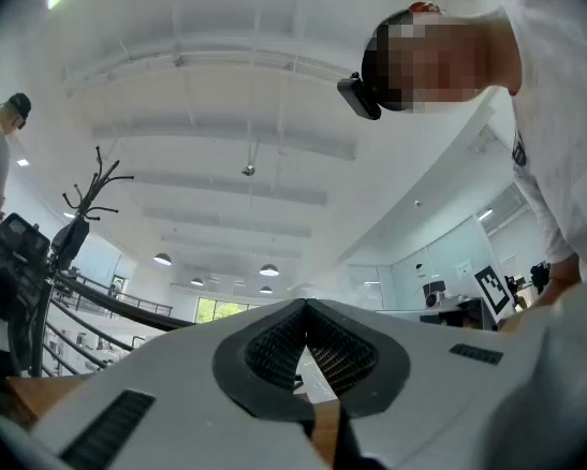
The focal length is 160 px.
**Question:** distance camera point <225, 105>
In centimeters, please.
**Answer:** ~217.7 centimeters

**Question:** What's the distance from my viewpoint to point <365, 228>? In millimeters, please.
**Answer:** ~2767 millimeters

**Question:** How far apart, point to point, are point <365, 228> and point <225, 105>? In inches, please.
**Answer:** ~128.4 inches

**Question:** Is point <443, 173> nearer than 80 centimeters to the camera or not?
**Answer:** no

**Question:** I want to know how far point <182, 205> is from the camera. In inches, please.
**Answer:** ~176.2 inches

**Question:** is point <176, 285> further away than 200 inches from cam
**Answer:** yes

